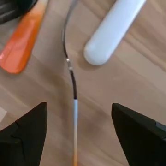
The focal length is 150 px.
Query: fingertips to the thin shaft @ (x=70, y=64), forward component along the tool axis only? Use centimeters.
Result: 1.6 cm
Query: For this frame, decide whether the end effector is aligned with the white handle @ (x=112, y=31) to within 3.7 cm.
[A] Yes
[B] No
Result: B
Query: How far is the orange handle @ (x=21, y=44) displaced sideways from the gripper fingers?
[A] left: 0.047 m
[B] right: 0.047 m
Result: A
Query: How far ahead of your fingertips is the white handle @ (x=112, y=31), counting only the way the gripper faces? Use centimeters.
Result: 1.3 cm
